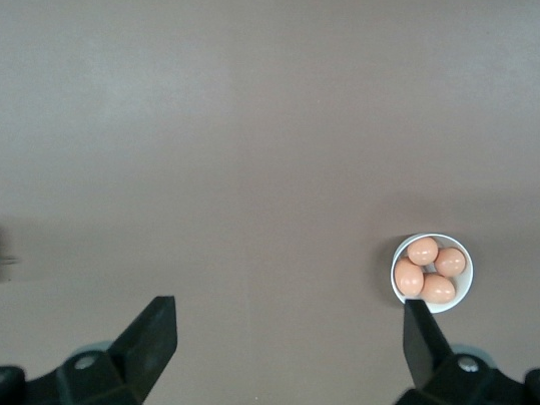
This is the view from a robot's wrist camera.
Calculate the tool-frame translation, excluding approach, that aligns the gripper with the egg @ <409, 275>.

right 14 cm; down 14 cm

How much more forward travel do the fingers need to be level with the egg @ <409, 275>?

38 cm

